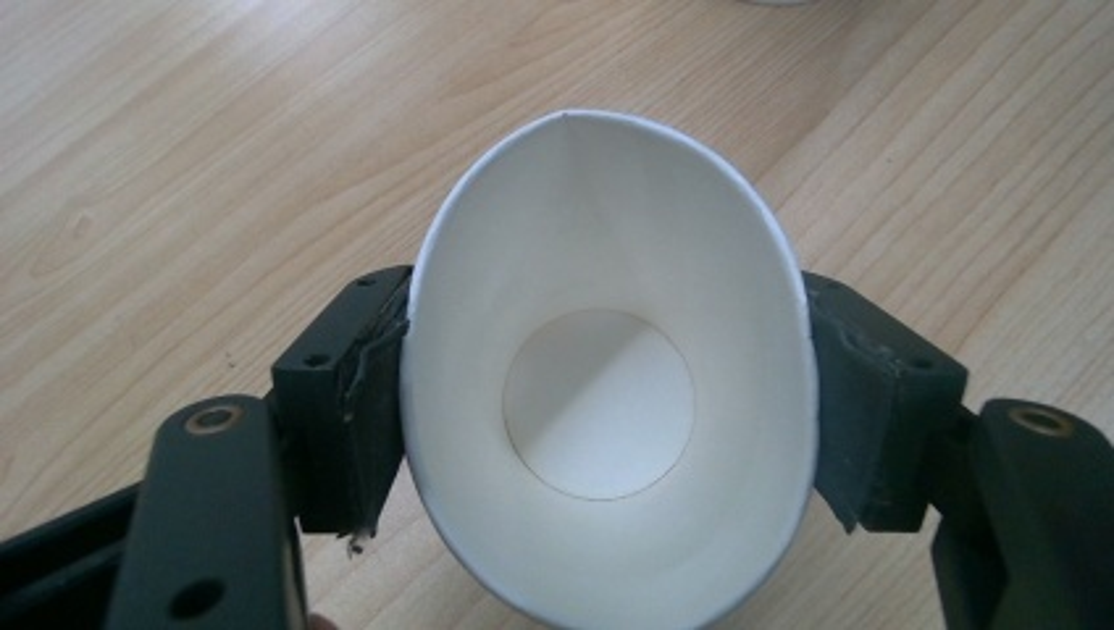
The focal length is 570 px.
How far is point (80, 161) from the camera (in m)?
0.22
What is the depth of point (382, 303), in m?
0.09
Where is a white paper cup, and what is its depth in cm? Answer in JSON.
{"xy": [597, 381], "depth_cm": 14.7}
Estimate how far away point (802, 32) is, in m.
0.20
